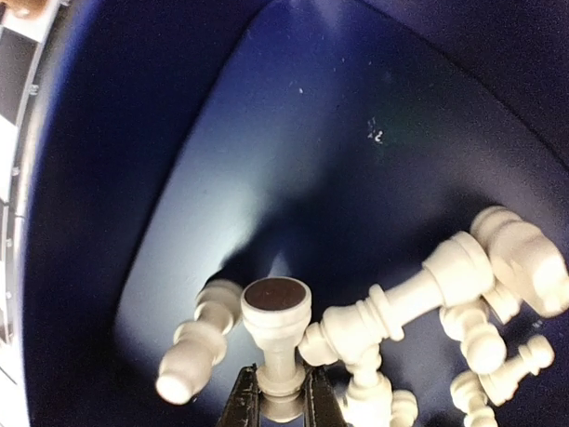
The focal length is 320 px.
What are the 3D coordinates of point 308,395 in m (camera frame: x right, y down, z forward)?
(0.006, 0.047, 0.074)

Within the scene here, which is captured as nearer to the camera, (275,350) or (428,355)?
(275,350)

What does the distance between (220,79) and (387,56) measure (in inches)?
1.81

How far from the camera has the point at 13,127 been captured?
0.276ft

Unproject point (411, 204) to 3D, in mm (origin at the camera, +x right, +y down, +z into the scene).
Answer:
(35, -3, 85)

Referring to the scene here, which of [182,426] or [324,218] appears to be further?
[182,426]

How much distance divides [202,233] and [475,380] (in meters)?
0.11

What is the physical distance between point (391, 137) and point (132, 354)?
0.13 meters

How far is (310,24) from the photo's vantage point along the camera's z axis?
0.08 metres

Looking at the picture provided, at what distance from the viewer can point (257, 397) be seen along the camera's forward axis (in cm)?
7.5

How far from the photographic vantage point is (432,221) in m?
0.09

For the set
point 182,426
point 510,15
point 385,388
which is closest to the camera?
point 510,15

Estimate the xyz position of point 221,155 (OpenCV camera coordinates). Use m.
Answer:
(-0.018, -0.016, 0.089)

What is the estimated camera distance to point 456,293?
7.2cm

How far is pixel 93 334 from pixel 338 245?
0.09m

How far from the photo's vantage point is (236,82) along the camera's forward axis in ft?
0.27

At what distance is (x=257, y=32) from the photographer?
3.08 inches

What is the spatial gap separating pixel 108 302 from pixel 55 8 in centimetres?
10.3

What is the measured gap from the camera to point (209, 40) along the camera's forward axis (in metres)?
0.06

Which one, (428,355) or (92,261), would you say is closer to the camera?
(92,261)

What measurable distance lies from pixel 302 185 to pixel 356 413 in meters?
0.08

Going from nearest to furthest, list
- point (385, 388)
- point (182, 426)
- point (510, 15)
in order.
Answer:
point (510, 15)
point (385, 388)
point (182, 426)

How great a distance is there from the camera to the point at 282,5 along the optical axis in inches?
2.95
